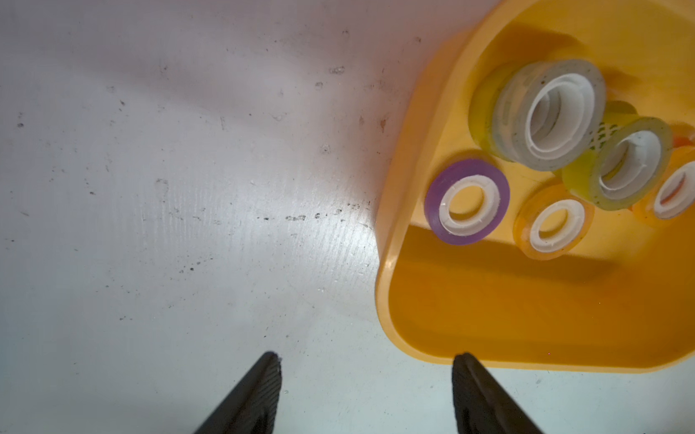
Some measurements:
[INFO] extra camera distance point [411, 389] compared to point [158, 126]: 12.0 centimetres.
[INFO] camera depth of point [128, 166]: 15.2 centimetres.
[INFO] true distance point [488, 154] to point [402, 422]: 26.5 centimetres.
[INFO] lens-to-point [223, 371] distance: 22.5 centimetres.
